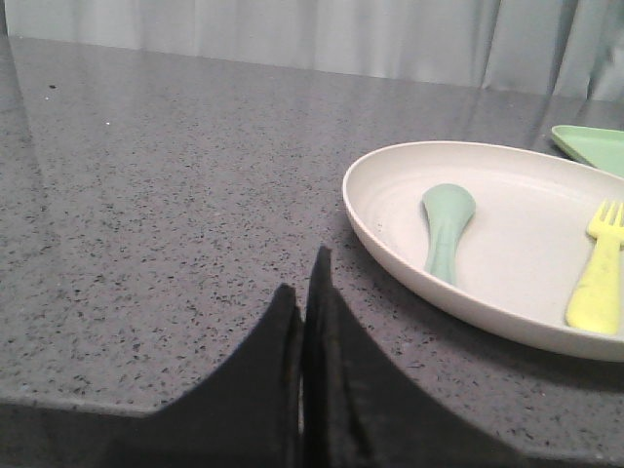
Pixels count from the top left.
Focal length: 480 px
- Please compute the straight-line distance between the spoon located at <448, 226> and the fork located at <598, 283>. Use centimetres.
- I get 8.4 centimetres.
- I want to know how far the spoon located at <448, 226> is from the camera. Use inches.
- The spoon located at <448, 226> sits about 11.6 inches away.
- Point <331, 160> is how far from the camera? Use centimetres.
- Somewhere near 41.2 centimetres.
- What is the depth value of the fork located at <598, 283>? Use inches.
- That's 10.2 inches.
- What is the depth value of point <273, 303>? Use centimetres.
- That's 11.2 centimetres.
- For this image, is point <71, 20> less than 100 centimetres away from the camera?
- yes
